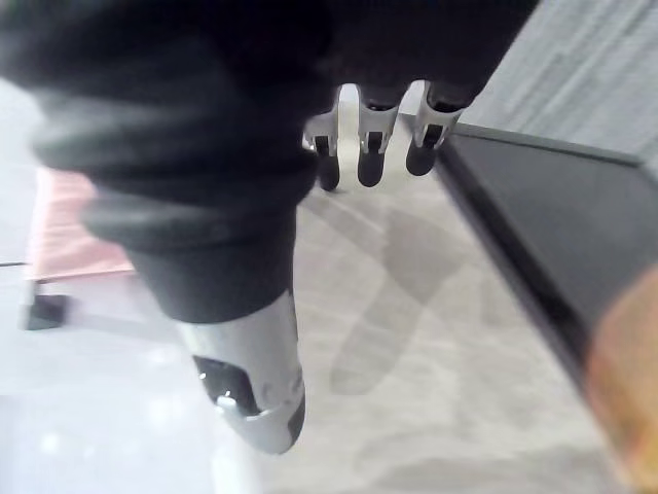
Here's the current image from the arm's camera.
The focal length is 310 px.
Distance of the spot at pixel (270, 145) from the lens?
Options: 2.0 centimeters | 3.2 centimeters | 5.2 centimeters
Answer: 5.2 centimeters
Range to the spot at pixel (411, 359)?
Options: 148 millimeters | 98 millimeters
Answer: 148 millimeters
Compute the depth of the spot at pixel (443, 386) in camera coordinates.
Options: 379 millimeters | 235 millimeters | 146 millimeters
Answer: 146 millimeters
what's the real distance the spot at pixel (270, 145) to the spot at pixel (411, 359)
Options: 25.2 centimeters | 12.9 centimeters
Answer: 12.9 centimeters
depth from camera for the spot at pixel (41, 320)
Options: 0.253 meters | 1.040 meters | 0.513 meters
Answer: 0.513 meters
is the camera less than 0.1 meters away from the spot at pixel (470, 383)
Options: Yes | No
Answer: No
